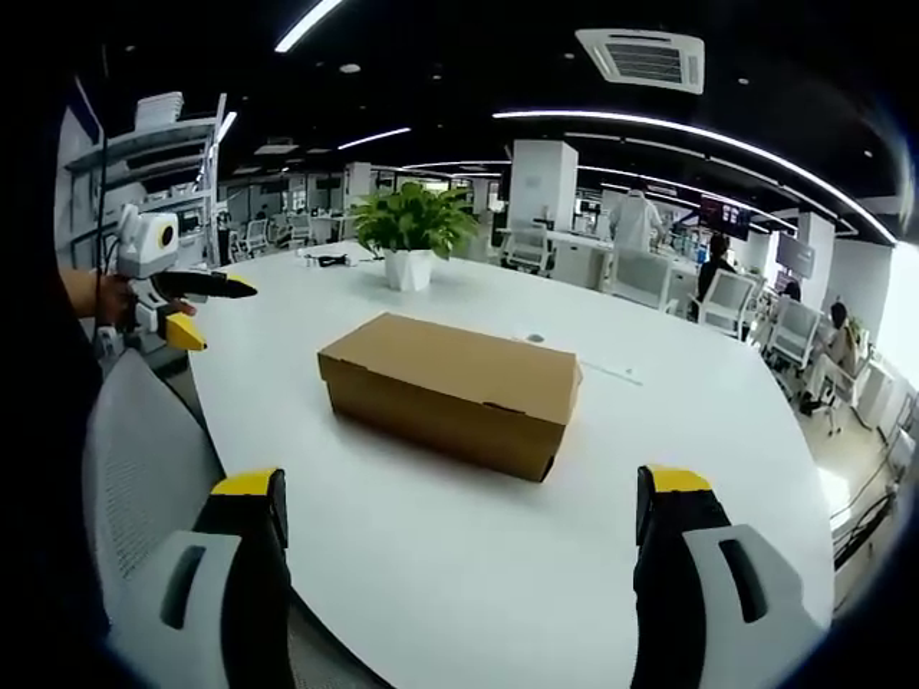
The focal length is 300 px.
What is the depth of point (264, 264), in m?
1.27
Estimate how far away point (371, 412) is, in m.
0.36
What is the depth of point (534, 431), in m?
0.28
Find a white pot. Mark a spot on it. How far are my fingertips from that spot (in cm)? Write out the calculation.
Where the fingertips would meet: pixel (486, 464), depth ≈ 12.8 cm
White pot: pixel (407, 266), depth ≈ 85.8 cm
Forward = object depth − fingertip depth = 85.8 − 12.8 = 73.0 cm
Right of the fingertips ≈ -16.9 cm
Down from the fingertips ≈ -27.2 cm
Total distance = √(forward² + right² + down²) = √(73.0² + (-16.9)² + (-27.2)²) = 79.7 cm
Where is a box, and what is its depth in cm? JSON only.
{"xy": [486, 401], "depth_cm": 29.2}
